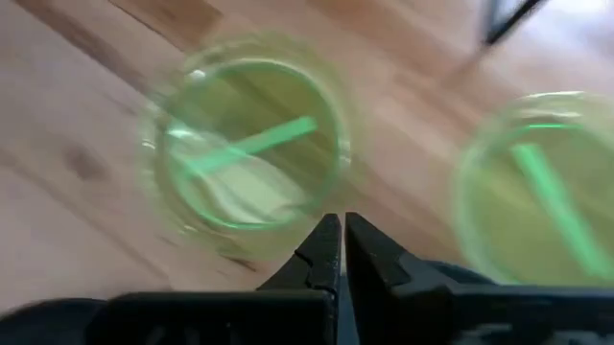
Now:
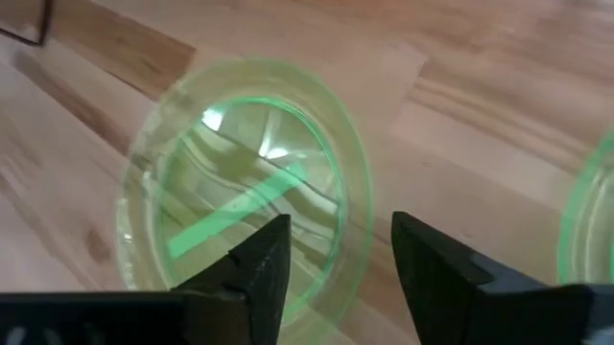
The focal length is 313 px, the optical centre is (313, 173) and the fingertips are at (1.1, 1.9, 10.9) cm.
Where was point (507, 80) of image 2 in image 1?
[439, 94]
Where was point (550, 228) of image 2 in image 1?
[446, 176]
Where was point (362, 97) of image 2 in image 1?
[358, 84]
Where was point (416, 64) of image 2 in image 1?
[390, 72]
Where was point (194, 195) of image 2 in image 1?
[212, 131]
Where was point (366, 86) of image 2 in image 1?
[361, 78]
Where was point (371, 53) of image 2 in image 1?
[363, 58]
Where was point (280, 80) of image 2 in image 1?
[302, 56]
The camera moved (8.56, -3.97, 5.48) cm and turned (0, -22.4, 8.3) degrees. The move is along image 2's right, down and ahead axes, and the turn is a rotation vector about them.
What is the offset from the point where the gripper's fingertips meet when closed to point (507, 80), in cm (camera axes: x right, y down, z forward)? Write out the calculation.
Same point in image 1: (439, 94)
Lens distortion: small
Corrected for the turn = (439, 94) rotated by (0, 22.4, -8.3) degrees = (599, 39)
Shift in x = 599 − 507 = 92 px
Pixels from centre = 599 − 313 = 286 px
Depth = (focal length × move right − pixels from centre × move ahead) / shift = (313 × 8.56 − 286 × 5.48) / 92 = (2679.28 − 1567.28) / 92 = 1112 / 92 = 12.1 cm
Right of the camera = (x − centre x) × depth / focal length = (507 − 313) × 12.1 / 313 = 7.5 cm
Down from the camera = (y − centre y) × depth / focal length = (80 − 173) × 12.1 / 313 = -3.6 cm
Offset = (right, down, depth) − fingertips = (7.5, -3.6, 12.1) − (1.1, 1.9, 10.9) = (6.4, -5.5, 1.2) cm
Would closing now pinch that exact spot? no
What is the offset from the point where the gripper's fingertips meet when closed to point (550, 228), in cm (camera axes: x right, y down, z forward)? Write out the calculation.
Same point in image 1: (446, 176)
Lens distortion: small
Corrected for the turn = (446, 176) rotated by (0, 22.4, -8.3) degrees = (629, 141)
Shift in y = 141 − 228 = -87 px
Pixels from centre = 141 − 173 = -32 px
Depth = (focal length × move down − pixels from centre × move ahead) / shift = (313 × (-3.97) − (-32) × 5.48) / (-87) = (-1242.61 − (-175.36)) / (-87) = -1067.25 / (-87) = 12.3 cm
Right of the camera = (x − centre x) × depth / focal length = (550 − 313) × 12.3 / 313 = 9.3 cm
Down from the camera = (y − centre y) × depth / focal length = (228 − 173) × 12.3 / 313 = 2.2 cm
Offset = (right, down, depth) − fingertips = (9.3, 2.2, 12.3) − (1.1, 1.9, 10.9) = (8.2, 0.3, 1.4) cm
Would closing now pinch that exact spot? no
